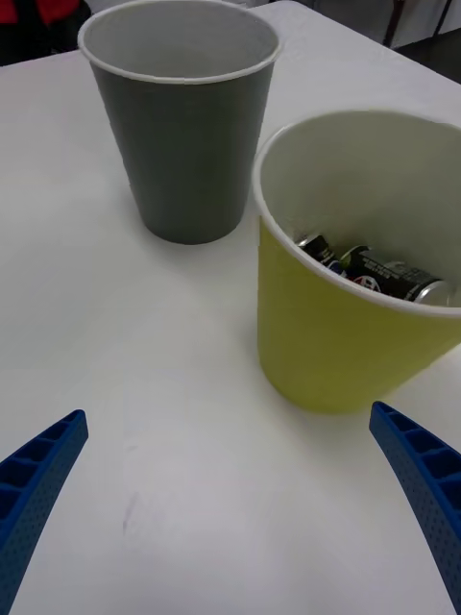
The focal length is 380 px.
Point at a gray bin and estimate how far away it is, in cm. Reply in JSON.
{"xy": [183, 114], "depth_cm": 35.8}
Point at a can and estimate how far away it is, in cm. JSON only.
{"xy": [379, 275], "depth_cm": 35.3}
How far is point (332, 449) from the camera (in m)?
0.369
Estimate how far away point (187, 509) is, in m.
0.332
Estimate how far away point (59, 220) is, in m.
0.534
